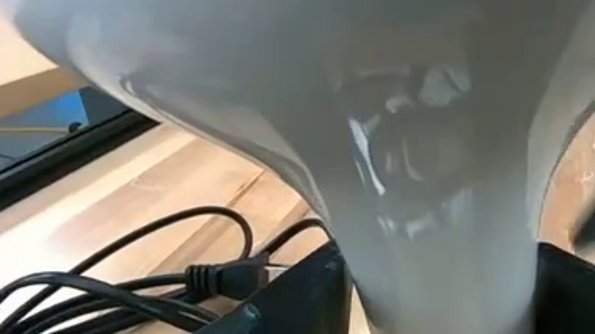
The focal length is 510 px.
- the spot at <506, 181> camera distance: 6 cm.
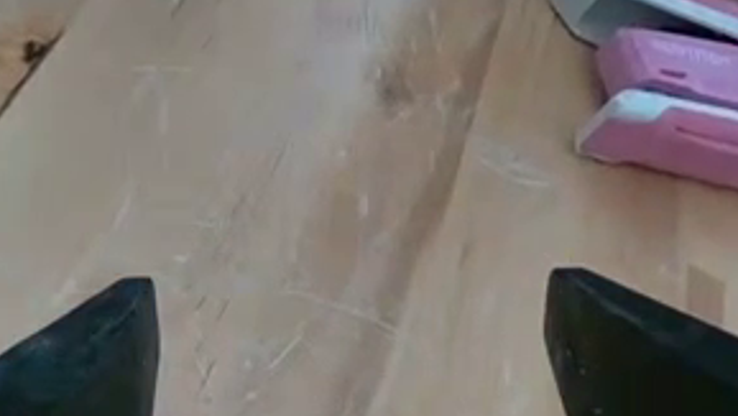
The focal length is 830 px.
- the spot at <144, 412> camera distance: 10 cm.
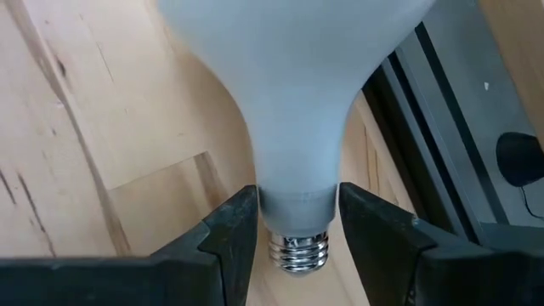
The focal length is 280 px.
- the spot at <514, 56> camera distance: 16 cm.
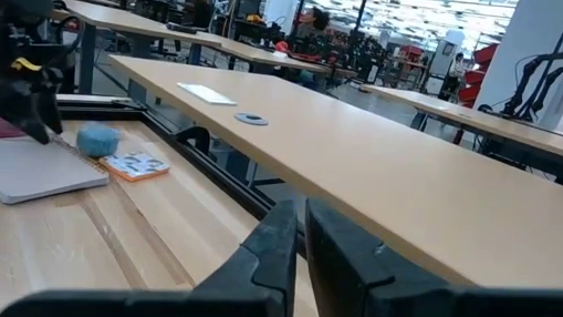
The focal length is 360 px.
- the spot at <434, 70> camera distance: 452 cm.
